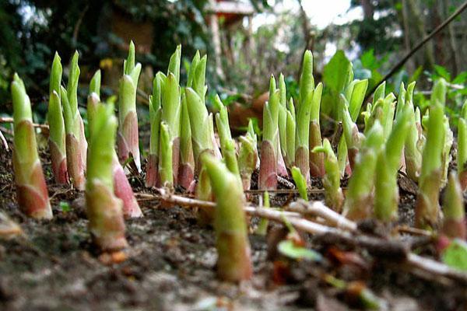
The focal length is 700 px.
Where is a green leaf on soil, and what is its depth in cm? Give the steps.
Location: (297, 251)
Endpoints: (277, 245), (321, 259)
Size in pixels = sqrt((321 - 277)**2 + (259 - 245)**2) = 46 px
Real size ~ 2.8 cm
Depth = focal length * real size / size in pixels = 700 * 2.8 / 46 = 42.6 cm
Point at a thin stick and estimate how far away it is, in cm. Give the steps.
Location: (322, 213)
Endpoints: (292, 202), (356, 226)
Size in pixels = sqrt((356 - 292)**2 + (226 - 202)**2) = 68 px
Real size ~ 4.6 cm
Depth = focal length * real size / size in pixels = 700 * 4.6 / 68 = 47.4 cm
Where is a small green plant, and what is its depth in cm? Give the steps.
Location: (432, 163)
Endpoints: (426, 227), (441, 79)
Size in pixels = sqrt((441 - 426)**2 + (227 - 79)**2) = 149 px
Real size ~ 10.4 cm
Depth = focal length * real size / size in pixels = 700 * 10.4 / 149 = 48.9 cm
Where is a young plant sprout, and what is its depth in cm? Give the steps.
Location: (103, 183)
Endpoints: (100, 104), (107, 250)
Size in pixels = sqrt((107 - 100)**2 + (250 - 104)**2) = 146 px
Real size ~ 9.7 cm
Depth = focal length * real size / size in pixels = 700 * 9.7 / 146 = 46.5 cm
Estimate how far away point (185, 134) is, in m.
0.655
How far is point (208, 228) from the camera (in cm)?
54.4
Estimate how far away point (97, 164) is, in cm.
46.3
